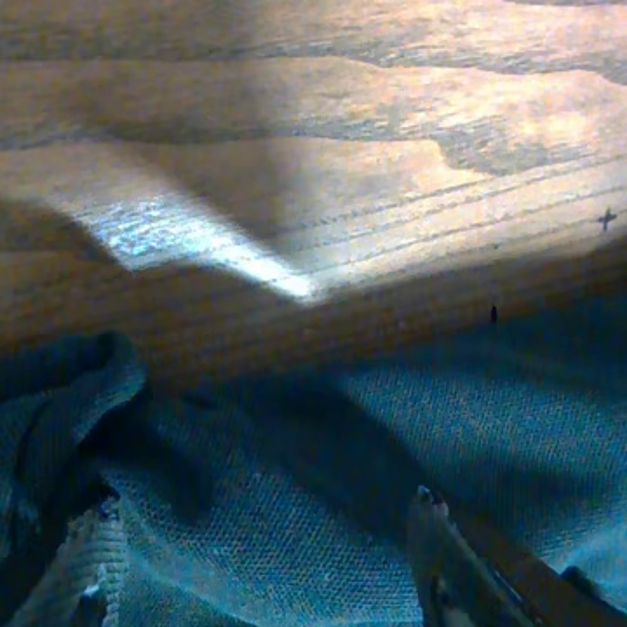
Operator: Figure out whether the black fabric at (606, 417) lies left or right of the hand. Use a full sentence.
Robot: The black fabric at (606, 417) is positioned to the gripper's right.
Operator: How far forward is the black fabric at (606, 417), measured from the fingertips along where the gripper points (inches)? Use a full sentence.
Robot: Ignoring sideways offset, the black fabric at (606, 417) is ahead of the fingertips along the approach axis by 1.6 inches.
